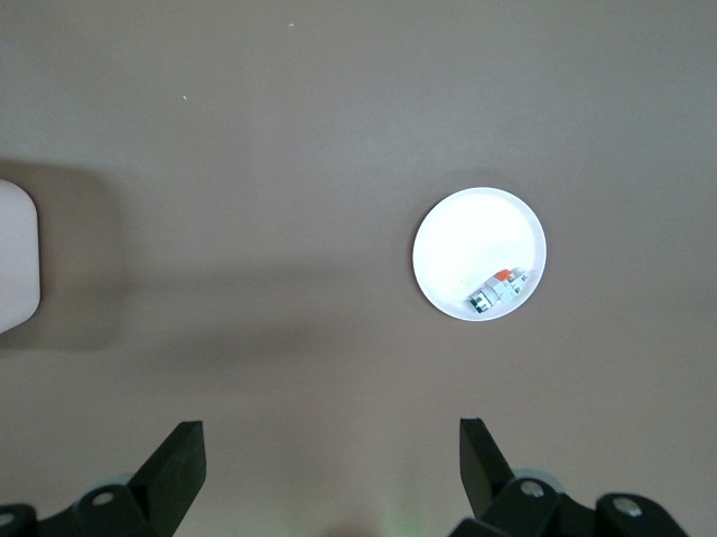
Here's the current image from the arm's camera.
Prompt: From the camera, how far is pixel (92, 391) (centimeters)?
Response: 62.3 centimeters

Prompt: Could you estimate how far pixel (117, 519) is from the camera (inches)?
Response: 3.7 inches

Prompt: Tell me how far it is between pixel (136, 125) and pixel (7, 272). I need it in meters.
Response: 0.236 meters

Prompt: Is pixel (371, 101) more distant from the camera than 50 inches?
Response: no

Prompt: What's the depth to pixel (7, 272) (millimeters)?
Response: 510 millimeters

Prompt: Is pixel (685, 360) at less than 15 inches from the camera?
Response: no

